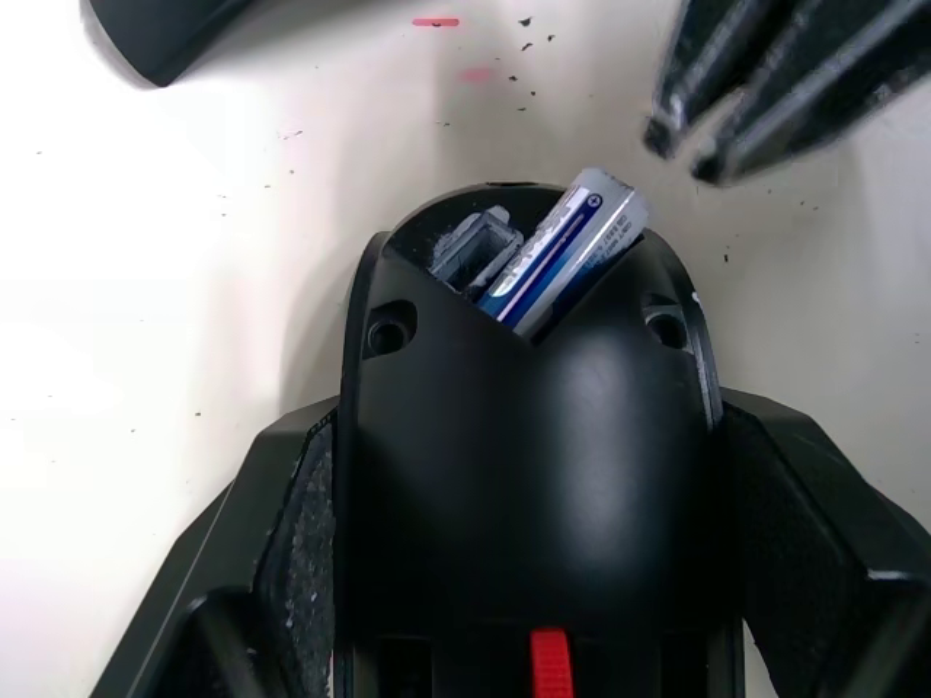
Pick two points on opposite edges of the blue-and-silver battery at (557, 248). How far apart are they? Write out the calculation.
True size ≈ 1.2 cm
Edges: (535, 231), (596, 279)
Size in the image = √((596 - 535)² + (279 - 231)²) = 78 px
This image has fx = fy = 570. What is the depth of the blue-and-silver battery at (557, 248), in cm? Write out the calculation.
Depth = focal length · true size / size in the image = 570 · 1.2 / 78 = 8.8 cm
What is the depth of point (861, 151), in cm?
12.3
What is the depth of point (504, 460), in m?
0.08
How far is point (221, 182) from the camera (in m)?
0.12
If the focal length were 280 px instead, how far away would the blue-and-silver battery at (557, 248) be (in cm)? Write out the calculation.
Depth = focal length · true size / size in the image = 280 · 1.2 / 78 = 4.3 cm
